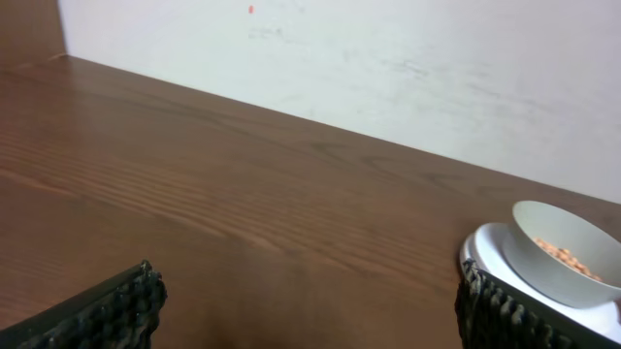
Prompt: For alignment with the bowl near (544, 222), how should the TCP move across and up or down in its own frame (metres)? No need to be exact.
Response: It's 0.27 metres right and 0.14 metres down in the gripper's frame.

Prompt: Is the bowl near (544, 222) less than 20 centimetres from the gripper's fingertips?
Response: No.

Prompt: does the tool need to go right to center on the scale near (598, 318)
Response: Yes.

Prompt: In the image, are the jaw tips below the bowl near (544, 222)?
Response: Yes.

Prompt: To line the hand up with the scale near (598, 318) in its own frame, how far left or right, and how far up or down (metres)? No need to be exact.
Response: It's 0.27 metres right and 0.18 metres down.

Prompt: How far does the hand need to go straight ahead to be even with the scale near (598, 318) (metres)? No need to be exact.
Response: 0.13 metres along the approach axis.

